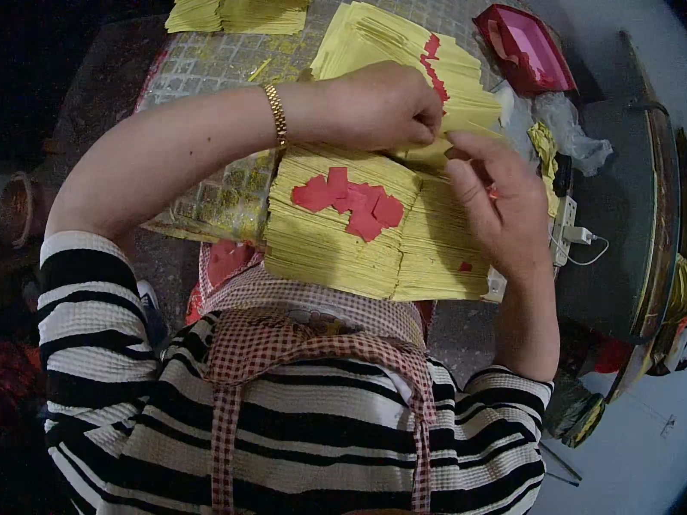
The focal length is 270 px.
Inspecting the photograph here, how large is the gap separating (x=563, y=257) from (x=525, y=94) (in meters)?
0.338

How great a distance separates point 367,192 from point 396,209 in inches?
1.13

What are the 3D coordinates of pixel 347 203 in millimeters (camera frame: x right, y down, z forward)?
(3, -42, 200)

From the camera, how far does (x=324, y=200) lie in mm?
196

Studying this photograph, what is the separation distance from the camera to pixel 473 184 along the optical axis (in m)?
0.165

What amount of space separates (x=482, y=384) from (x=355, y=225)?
225 mm

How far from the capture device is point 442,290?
0.786 ft

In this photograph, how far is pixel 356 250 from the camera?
211 mm

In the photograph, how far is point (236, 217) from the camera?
0.302 meters

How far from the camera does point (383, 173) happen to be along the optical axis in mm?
204

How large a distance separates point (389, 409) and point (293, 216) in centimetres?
16.2

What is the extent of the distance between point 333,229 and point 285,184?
5.0cm

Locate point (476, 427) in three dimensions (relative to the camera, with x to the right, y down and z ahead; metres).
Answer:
(0.124, 0.160, 0.187)

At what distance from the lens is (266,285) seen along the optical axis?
0.951ft

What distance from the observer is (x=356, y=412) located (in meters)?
0.149

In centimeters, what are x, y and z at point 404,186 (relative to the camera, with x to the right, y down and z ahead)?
(5.1, -5.9, 21.0)

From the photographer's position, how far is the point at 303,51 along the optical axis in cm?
28.2
